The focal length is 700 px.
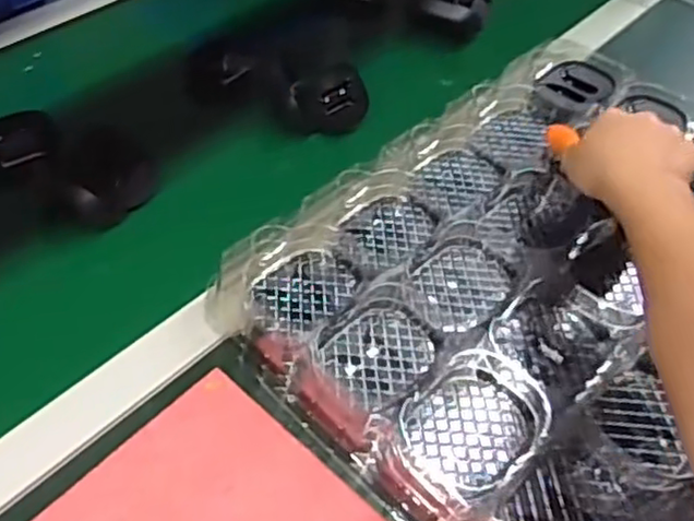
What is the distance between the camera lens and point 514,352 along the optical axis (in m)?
0.53

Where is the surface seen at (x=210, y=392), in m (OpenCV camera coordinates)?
(-0.097, 0.092, 0.490)

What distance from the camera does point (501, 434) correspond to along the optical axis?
49.0 centimetres

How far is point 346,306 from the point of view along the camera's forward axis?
1.738ft

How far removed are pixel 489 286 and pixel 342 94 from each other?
274 mm

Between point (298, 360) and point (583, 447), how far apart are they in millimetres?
186

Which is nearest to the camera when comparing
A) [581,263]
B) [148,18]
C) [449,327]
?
[449,327]

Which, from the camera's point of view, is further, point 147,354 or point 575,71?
point 575,71

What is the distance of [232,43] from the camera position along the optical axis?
0.81 meters

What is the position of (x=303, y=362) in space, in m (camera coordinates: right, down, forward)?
(-0.031, 0.067, 0.482)

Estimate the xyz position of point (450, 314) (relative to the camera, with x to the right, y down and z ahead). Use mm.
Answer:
(71, 38, 548)

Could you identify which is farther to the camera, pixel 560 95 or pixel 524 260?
pixel 560 95

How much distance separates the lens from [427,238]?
58.9cm

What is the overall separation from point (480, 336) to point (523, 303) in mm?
49

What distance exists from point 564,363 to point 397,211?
168mm

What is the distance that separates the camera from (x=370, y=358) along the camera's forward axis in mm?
507

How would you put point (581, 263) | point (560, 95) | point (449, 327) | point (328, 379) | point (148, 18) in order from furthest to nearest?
point (148, 18) → point (560, 95) → point (581, 263) → point (449, 327) → point (328, 379)

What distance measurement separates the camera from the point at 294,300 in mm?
524

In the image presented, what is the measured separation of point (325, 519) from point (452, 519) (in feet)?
0.25

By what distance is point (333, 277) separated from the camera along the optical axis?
21.37 inches

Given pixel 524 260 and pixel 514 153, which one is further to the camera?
pixel 514 153

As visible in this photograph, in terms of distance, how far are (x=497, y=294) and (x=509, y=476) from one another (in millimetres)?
140

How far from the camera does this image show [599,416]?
0.52 metres
